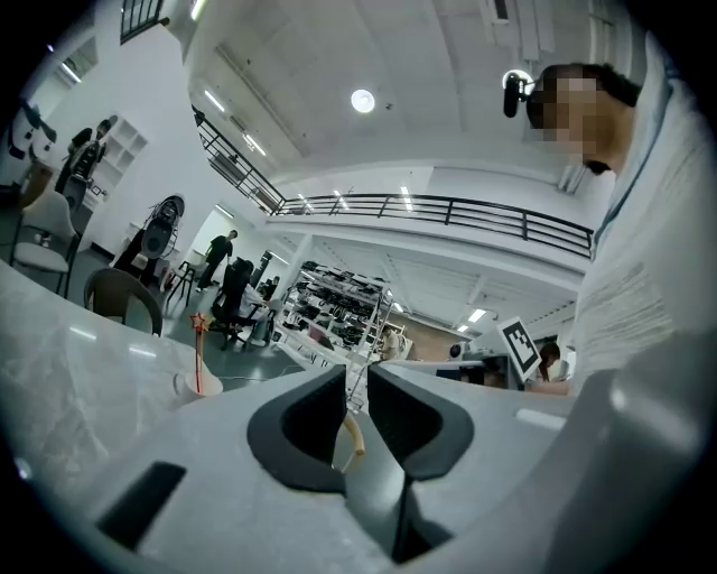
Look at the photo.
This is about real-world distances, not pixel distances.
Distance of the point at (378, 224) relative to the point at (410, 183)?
~318.9 cm

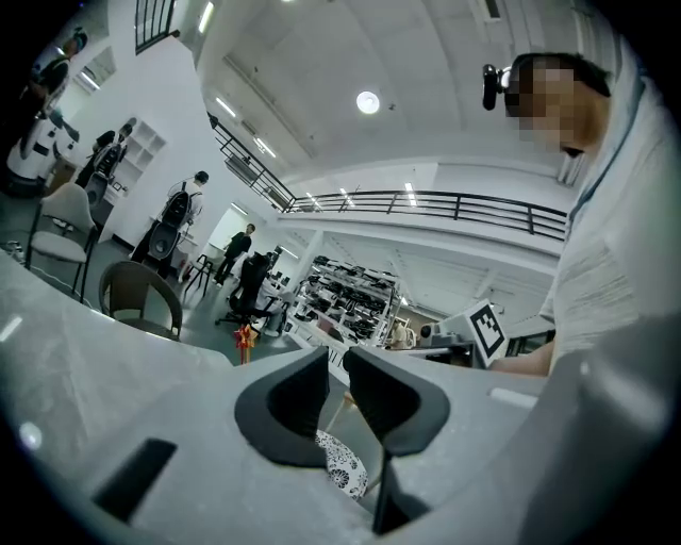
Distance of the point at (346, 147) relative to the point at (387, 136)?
~151.2 cm

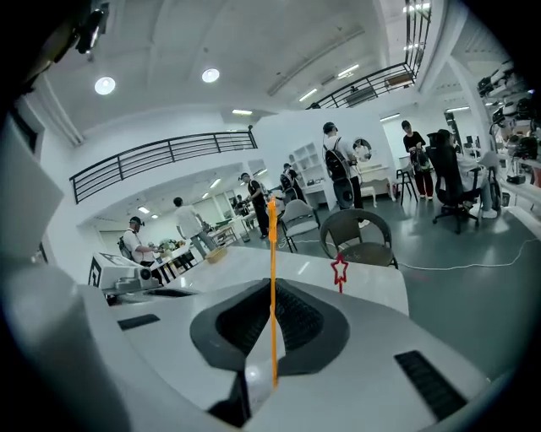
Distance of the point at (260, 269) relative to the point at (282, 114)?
~437.9 cm

